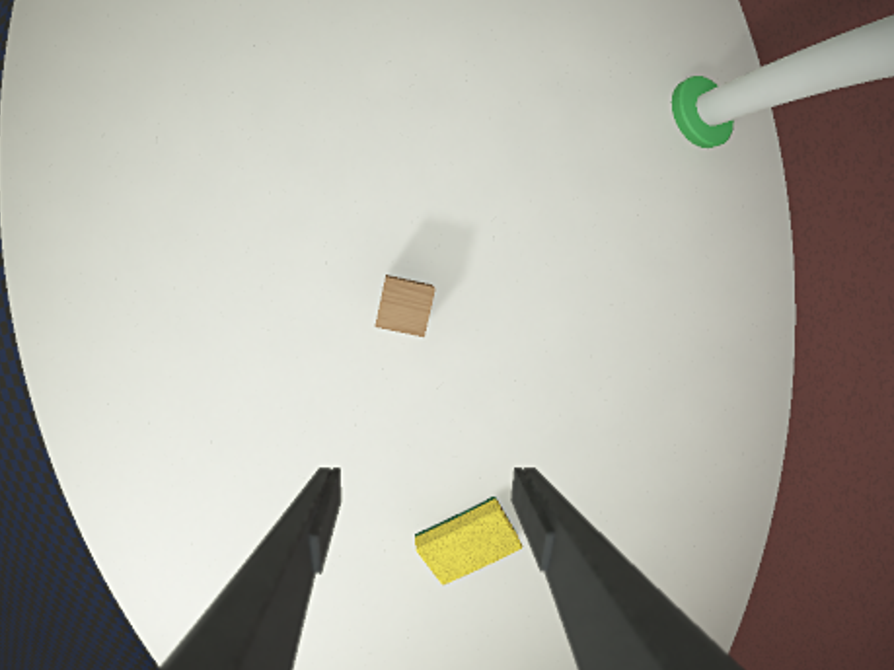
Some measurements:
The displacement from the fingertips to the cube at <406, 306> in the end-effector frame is 0.8 cm to the left, 2.0 cm up and 28.5 cm forward.
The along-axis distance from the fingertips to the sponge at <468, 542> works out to 30.6 cm.
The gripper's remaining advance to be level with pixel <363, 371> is 33.1 cm.
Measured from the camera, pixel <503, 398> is 46.0 cm away.
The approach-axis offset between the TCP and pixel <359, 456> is 33.2 cm.
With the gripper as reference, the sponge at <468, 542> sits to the right.
